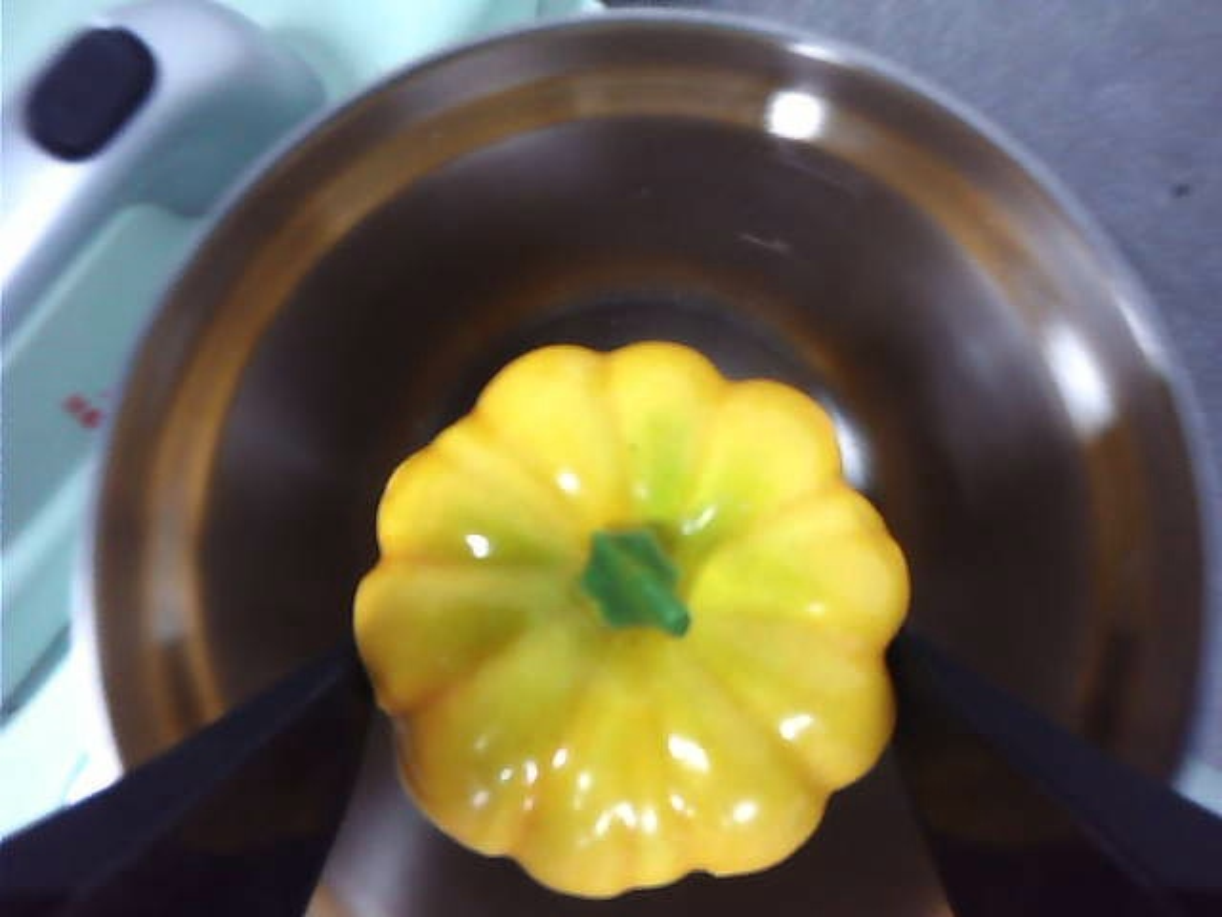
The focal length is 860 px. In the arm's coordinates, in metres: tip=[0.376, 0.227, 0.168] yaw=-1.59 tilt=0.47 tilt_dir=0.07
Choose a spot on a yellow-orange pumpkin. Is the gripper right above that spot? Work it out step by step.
Yellow-orange pumpkin: at (631, 612)
Spot straight below the gripper: (633, 662)
Offset right in the image ≈ 0.000 m
Offset up in the image ≈ 0.009 m
Image right, in the arm's axes = (cos(yaw), sin(yaw)) = (cos(-1.59), sin(-1.59)) = (-0.019, -1.000)
Image up, in the arm's axes = (-sin(yaw), cos(yaw)) = (1.000, -0.019)
Move = offset right × image right + offset up × image up = 0.000 × (-0.019, -1.000) + 0.009 × (1.000, -0.019) = (0.009, 0.000) m
New position = tip + move = (0.376, 0.227) + (0.009, 0.000) = (0.385, 0.227) m
Length of the move = √(0.009² + 0.000²) = 0.009 m
Lined up (within 0.02 m)? 0.009 < 0.02, so yes
